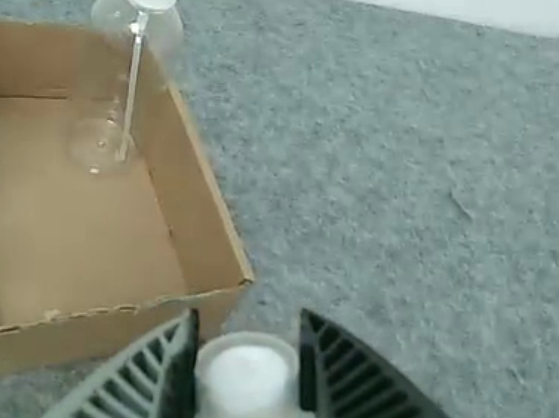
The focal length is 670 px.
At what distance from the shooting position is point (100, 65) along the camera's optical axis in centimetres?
40.3

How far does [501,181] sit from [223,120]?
0.858ft

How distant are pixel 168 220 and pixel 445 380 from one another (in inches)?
8.62

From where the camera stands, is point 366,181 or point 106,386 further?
point 366,181

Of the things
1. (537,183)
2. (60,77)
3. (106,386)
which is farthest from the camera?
(537,183)

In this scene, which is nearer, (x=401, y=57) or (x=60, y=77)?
(x=60, y=77)

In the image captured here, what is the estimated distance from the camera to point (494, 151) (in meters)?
0.62

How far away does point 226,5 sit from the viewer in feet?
1.94

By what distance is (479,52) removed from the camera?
2.330ft

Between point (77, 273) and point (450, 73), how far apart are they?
43.1cm

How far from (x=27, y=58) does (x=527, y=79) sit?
0.51 meters

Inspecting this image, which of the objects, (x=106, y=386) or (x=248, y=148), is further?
(x=248, y=148)

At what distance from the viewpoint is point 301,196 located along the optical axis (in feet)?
1.65

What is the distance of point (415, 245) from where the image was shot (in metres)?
0.52

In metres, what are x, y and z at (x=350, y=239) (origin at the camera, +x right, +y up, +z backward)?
(0.053, -0.023, -0.496)

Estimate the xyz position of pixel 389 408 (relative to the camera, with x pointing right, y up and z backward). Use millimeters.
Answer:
(17, -31, -103)

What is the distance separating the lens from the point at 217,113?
0.52 metres

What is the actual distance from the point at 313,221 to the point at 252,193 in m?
0.05

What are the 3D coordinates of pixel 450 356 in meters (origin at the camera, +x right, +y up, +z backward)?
(0.121, -0.105, -0.468)

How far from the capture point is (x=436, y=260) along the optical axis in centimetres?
51.3

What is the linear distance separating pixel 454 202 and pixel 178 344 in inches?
18.52

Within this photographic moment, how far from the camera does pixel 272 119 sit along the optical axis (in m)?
0.54

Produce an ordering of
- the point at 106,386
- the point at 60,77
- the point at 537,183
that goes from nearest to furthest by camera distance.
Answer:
the point at 106,386 → the point at 60,77 → the point at 537,183
